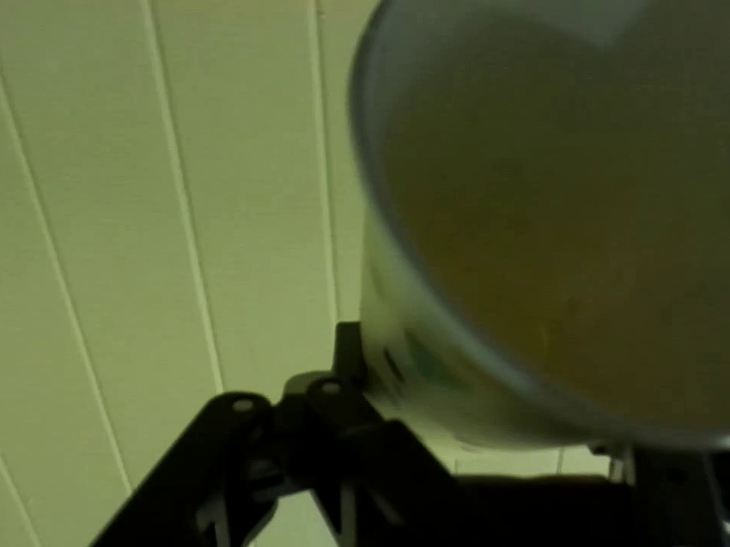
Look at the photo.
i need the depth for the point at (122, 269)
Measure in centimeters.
34.0cm
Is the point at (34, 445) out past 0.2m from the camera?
yes
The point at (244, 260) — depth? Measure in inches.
13.4in
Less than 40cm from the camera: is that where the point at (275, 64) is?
yes
